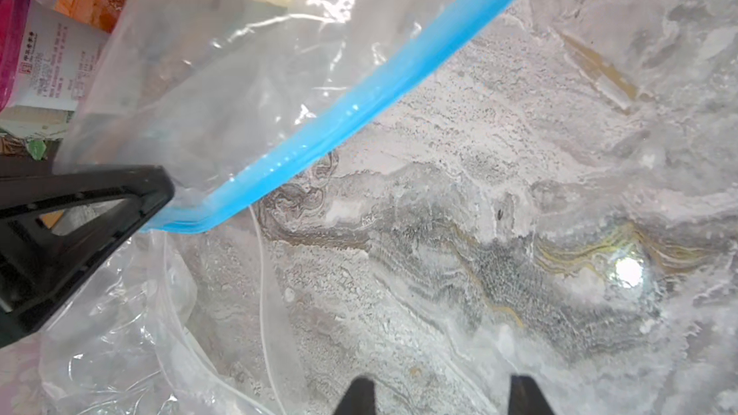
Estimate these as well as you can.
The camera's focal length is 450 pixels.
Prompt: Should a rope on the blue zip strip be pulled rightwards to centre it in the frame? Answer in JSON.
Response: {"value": "yes"}

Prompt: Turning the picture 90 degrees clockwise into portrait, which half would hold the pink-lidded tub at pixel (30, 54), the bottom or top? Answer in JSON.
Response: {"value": "top"}

